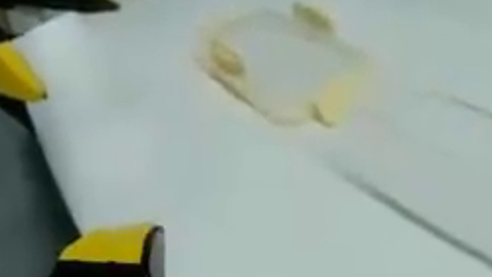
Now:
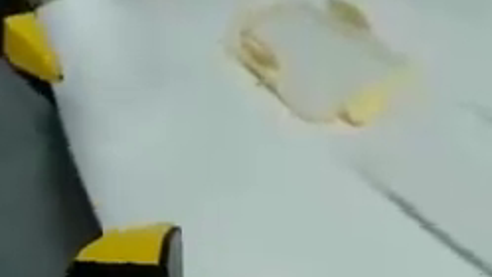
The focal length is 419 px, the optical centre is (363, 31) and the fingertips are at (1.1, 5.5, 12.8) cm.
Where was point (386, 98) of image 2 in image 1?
[356, 95]
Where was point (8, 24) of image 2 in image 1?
out of view
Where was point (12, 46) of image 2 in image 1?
out of view
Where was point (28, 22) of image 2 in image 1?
[9, 49]
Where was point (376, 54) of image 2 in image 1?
[344, 54]
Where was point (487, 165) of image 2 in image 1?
[464, 152]
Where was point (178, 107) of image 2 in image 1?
[153, 121]
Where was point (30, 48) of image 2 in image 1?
[12, 74]
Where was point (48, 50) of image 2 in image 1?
[30, 73]
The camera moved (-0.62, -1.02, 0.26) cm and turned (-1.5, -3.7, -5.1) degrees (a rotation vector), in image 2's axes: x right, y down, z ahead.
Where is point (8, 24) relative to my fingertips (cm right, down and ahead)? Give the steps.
Match in image 1: out of view, so can't triangulate
Depth by eye ~ 18.5 cm
Right of the camera ~ -21.3 cm
Down from the camera ~ -0.4 cm
From the fingertips = (right, down, depth) - fingertips = (-21.3, -0.4, 18.5) - (1.1, 5.5, 12.8) = (-22.4, -5.9, 5.7) cm
If I closed now, would that point be between the fingertips? no
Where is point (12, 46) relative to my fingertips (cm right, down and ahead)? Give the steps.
Match in image 1: out of view, so can't triangulate
Depth by eye ~ 19.0 cm
Right of the camera ~ -21.5 cm
Down from the camera ~ 0.9 cm
From the fingertips = (right, down, depth) - fingertips = (-21.5, 0.9, 19.0) - (1.1, 5.5, 12.8) = (-22.6, -4.6, 6.2) cm
If I closed now, would that point be between the fingertips? no
